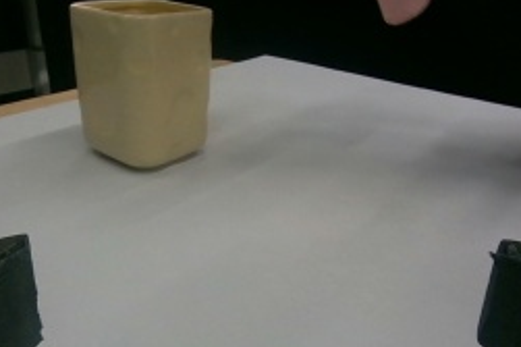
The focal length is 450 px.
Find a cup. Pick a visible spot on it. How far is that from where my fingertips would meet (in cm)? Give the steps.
Where the fingertips would meet: at (256, 262), depth ≈ 11.2 cm
Cup: at (142, 79), depth ≈ 30.7 cm
Forward = object depth - fingertip depth = 30.7 - 11.2 = 19.5 cm
Right of the fingertips ≈ -6.0 cm
Down from the fingertips ≈ -11.3 cm
Total distance = √(forward² + right² + down²) = √(19.5² + (-6.0)² + (-11.3)²) = 23.3 cm
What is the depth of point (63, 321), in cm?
21.0
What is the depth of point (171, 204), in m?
0.306
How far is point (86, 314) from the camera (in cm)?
21.4
